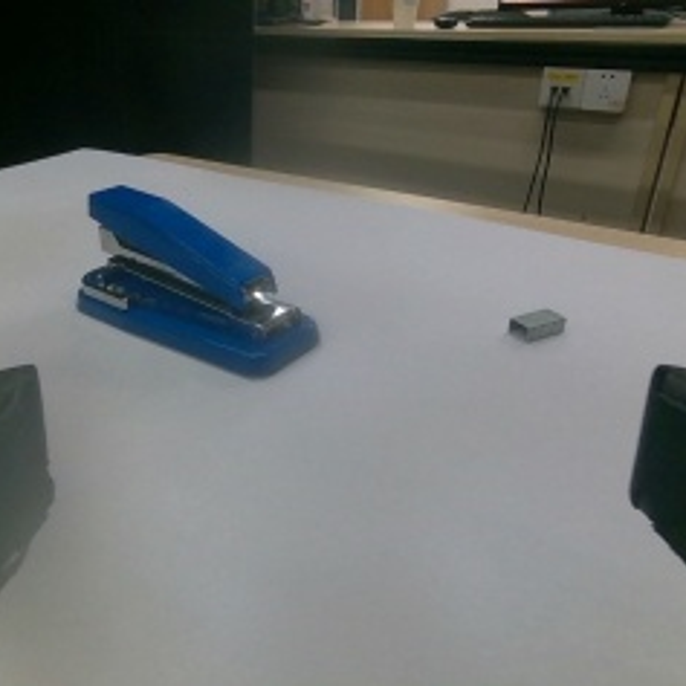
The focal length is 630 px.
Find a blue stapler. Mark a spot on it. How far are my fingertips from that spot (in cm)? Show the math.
Where the fingertips would meet: pixel (329, 383), depth ~ 11.2 cm
Blue stapler: pixel (183, 290), depth ~ 30.3 cm
Forward = object depth - fingertip depth = 30.3 - 11.2 = 19.1 cm
Right of the fingertips ~ -5.5 cm
Down from the fingertips ~ -3.3 cm
Straight-line distance = sqrt(forward**2 + right**2 + down**2) = sqrt(19.1**2 + (-5.5)**2 + (-3.3)**2) = 20.1 cm
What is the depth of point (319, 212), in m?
0.48
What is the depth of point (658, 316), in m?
0.32
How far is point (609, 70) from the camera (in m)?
1.28
